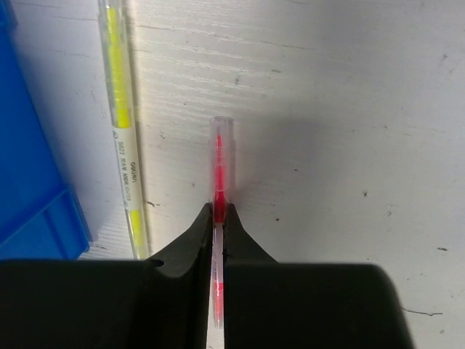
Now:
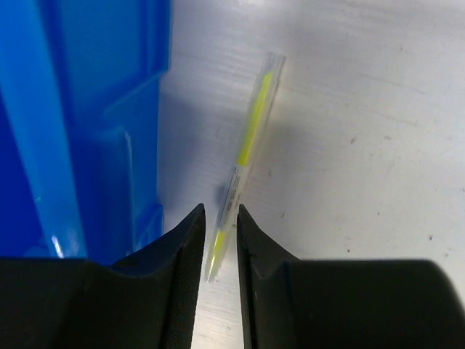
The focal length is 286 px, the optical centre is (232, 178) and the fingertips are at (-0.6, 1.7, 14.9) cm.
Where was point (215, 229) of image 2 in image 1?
[124, 208]
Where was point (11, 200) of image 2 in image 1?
out of view
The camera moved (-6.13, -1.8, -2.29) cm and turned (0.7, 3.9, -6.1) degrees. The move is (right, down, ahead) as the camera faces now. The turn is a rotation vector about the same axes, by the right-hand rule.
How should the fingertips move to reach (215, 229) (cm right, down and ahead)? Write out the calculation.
Same point in image 1: (124, 208)
Lens distortion: small
Without the rotation = (124, 208) rotated by (-0.7, -3.9, 6.1) degrees = (98, 199)
Disparity in x = 98 - 215 = -117 px
Pixels from centre = 98 - 232 = -134 px
Depth = (focal length * move right - pixels from centre * move ahead) / disparity = (286 * (-6.13) - (-134) * (-2.29)) / (-117) = (-1753.18 - 306.86) / (-117) = -2060.04 / (-117) = 17.6 cm
Right of the camera = (x - centre x) * depth / focal length = (215 - 232) * 17.6 / 286 = -1.0 cm
Down from the camera = (y - centre y) * depth / focal length = (229 - 178) * 17.6 / 286 = 3.1 cm
From the fingertips = (right, down, depth) - fingertips = (-1.0, 3.1, 17.6) - (-0.6, 1.7, 14.9) = (-0.4, 1.4, 2.7) cm
Between the fingers? no
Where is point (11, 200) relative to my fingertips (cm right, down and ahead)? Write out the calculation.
Same point in image 1: out of view, so can't triangulate
Estimated depth ≈ 16.4 cm
Right of the camera ≈ -12.9 cm
Down from the camera ≈ 1.2 cm
From the fingertips = (right, down, depth) - fingertips = (-12.9, 1.2, 16.4) - (-0.6, 1.7, 14.9) = (-12.3, -0.5, 1.5) cm
Between the fingers? no
